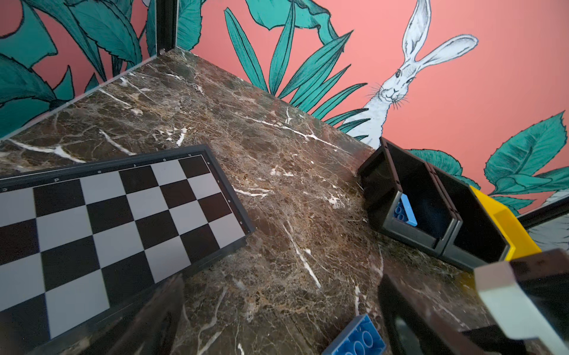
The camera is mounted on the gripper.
- With respect to the blue lego at column 358, row 340, does a leftward slide of the gripper in the camera image move it away from it or toward it?
- Away from it.
- Someone sees this photo directly on a screen. Which half, left or right, should they look at to find the black plastic bin at column 394, row 173?
- Right.
